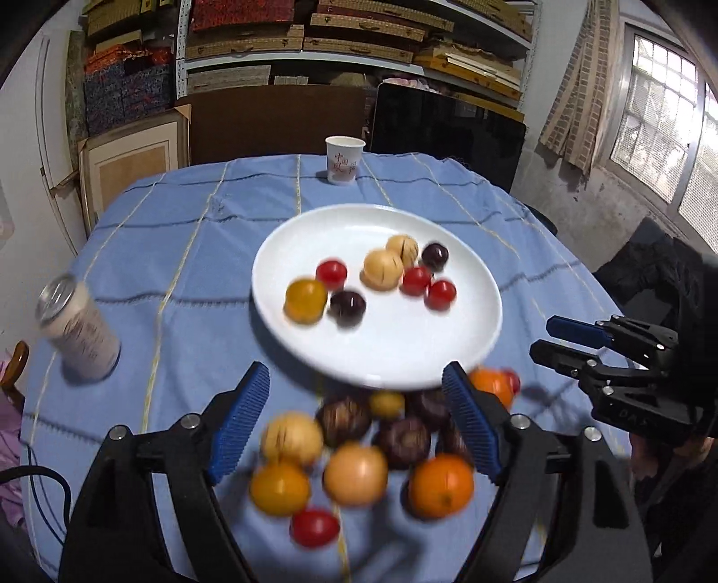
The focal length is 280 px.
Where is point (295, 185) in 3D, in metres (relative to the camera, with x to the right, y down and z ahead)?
(-0.109, -0.202, 0.468)

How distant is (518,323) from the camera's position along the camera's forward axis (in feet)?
0.951

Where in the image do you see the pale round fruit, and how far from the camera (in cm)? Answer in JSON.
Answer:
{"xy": [383, 268], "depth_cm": 27.4}

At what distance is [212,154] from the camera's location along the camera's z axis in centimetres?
103.2

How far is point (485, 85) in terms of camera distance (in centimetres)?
106.2

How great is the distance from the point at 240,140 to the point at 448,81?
111.0 cm

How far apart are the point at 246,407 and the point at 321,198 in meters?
0.410

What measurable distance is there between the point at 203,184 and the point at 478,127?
4.668ft

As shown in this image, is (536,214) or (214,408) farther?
(536,214)

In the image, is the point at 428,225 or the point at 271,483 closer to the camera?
the point at 271,483

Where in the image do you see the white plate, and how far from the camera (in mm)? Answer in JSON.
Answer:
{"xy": [476, 332], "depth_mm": 251}

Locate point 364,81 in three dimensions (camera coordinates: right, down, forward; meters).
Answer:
(0.046, -1.068, 1.070)

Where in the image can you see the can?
[79, 332]

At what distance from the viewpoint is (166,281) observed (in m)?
0.264

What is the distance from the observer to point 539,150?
4.156 ft

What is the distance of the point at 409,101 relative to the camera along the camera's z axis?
104.8 cm

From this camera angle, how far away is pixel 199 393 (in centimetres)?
18.6

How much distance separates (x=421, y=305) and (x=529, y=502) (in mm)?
248

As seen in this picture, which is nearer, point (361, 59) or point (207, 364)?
point (207, 364)

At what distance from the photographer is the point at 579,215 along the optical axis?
1136 mm
